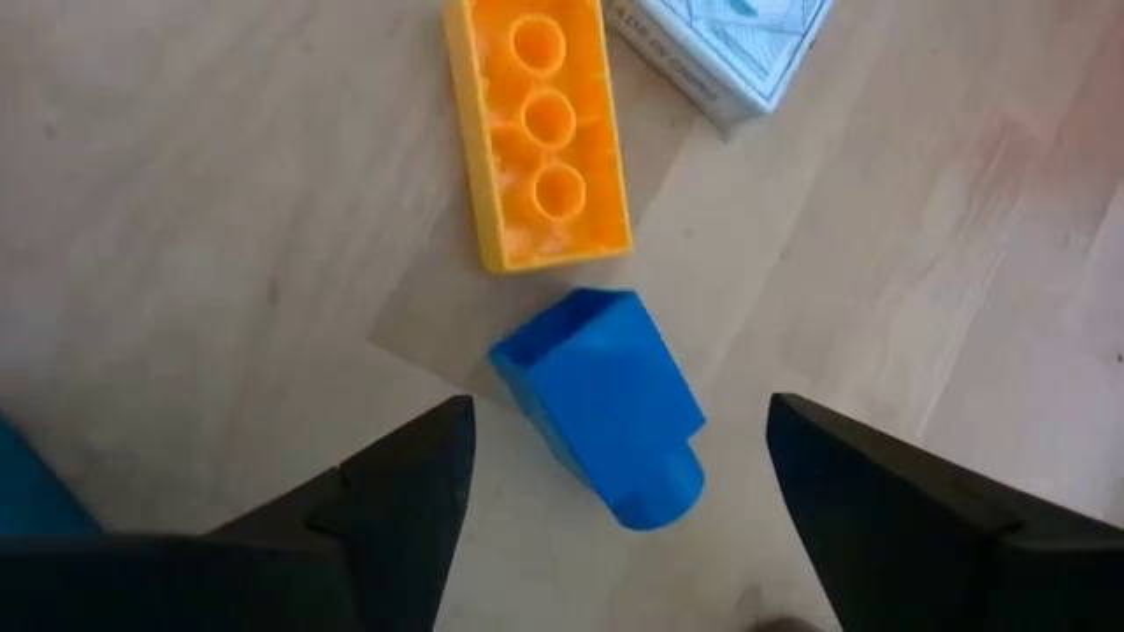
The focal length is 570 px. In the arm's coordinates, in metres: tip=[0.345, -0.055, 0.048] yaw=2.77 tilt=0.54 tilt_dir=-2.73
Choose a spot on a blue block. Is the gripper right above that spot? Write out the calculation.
Blue block: pixel (605, 408)
Where the gripper would land: (585, 406)
Gap right in the picture ~ 0.004 m
Gap up in the picture ~ 0.000 m
Picture right, in the arm's axes = (cos(yaw), sin(yaw)) = (cos(2.77), sin(2.77)) = (-0.932, 0.363)
Picture up, in the arm's axes = (-sin(yaw), cos(yaw)) = (-0.363, -0.932)
Move = gap right * picture right + gap up * picture up = 0.004 * (-0.932, 0.363) + 0.000 * (-0.363, -0.932) = (-0.004, 0.001) m
Target = tip + move = (0.345, -0.055) + (-0.004, 0.001) = (0.341, -0.054) m
Length of the move = sqrt((-0.004)**2 + 0.001**2) = 0.004 m
Lined up (within 0.02 m)? 0.004 < 0.02, so yes
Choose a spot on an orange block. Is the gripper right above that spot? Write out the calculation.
Orange block: pixel (534, 130)
Where the gripper would land: (585, 406)
Gap right in the picture ~ -0.010 m
Gap up in the picture ~ 0.061 m
Picture right, in the arm's axes = (cos(yaw), sin(yaw)) = (cos(2.77), sin(2.77)) = (-0.932, 0.363)
Picture up, in the arm's axes = (-sin(yaw), cos(yaw)) = (-0.363, -0.932)
Move = gap right * picture right + gap up * picture up = -0.010 * (-0.932, 0.363) + 0.061 * (-0.363, -0.932) = (-0.013, -0.060) m
Target = tip + move = (0.345, -0.055) + (-0.013, -0.060) = (0.332, -0.115) m
Length of the move = sqrt((-0.013)**2 + (-0.060)**2) = 0.061 m
Lined up (within 0.02 m)? 0.061 >= 0.02, so no
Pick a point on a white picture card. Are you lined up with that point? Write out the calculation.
White picture card: pixel (729, 43)
Where the gripper would land: (585, 406)
Gap right in the picture ~ 0.044 m
Gap up in the picture ~ 0.091 m
Picture right, in the arm's axes = (cos(yaw), sin(yaw)) = (cos(2.77), sin(2.77)) = (-0.932, 0.363)
Picture up, in the arm's axes = (-sin(yaw), cos(yaw)) = (-0.363, -0.932)
Move = gap right * picture right + gap up * picture up = 0.044 * (-0.932, 0.363) + 0.091 * (-0.363, -0.932) = (-0.074, -0.069) m
Target = tip + move = (0.345, -0.055) + (-0.074, -0.069) = (0.271, -0.124) m
Length of the move = sqrt((-0.074)**2 + (-0.069)**2) = 0.101 m
Lined up (within 0.02 m)? 0.101 >= 0.02, so no
